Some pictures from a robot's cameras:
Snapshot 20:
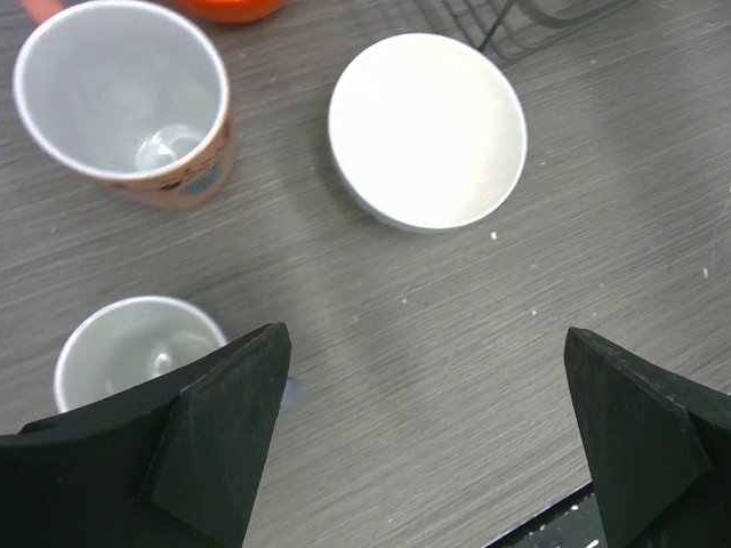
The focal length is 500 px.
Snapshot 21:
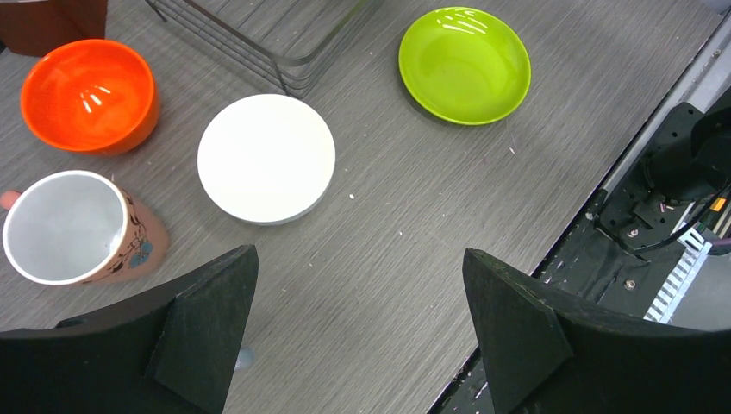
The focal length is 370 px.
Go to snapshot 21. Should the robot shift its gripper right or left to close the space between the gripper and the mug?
left
